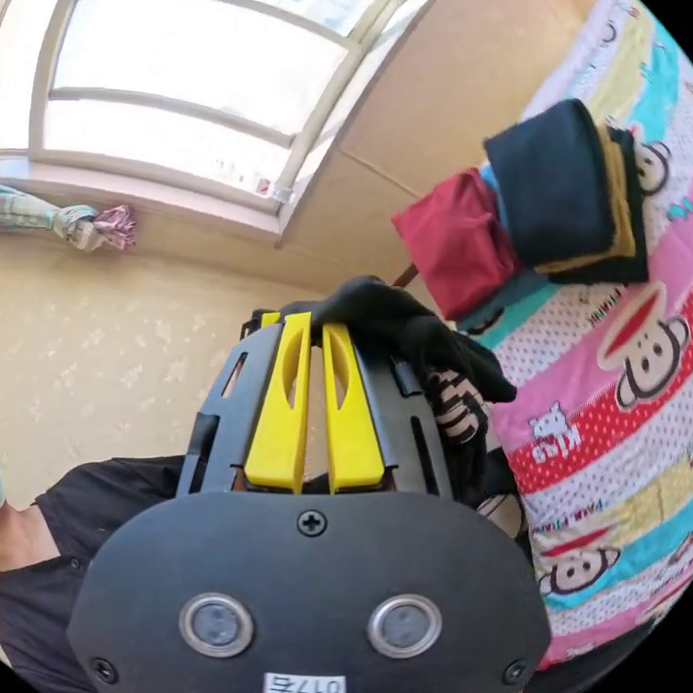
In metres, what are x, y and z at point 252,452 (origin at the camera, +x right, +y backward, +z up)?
(-0.025, -0.064, -0.029)

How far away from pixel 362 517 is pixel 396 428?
3.0 cm

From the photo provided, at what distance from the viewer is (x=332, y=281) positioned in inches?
48.00

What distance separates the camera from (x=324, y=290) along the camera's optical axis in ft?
4.11

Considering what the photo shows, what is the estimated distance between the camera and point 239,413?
0.237 ft

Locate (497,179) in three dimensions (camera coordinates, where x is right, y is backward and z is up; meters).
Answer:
(0.271, -0.346, 0.275)

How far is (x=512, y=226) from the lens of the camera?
35.3 centimetres

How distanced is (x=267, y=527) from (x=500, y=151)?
0.55m

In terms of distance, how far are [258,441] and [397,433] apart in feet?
0.13

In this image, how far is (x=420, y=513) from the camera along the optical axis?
5.0 cm

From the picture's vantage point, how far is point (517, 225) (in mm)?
344

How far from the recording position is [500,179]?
0.34 m

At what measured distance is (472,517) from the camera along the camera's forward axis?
0.163ft

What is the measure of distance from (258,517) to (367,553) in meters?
0.02

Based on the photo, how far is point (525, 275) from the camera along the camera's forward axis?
15.32 inches

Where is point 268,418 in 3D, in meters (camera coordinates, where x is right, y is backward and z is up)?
(-0.023, -0.072, -0.022)

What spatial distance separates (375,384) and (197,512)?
0.211 feet
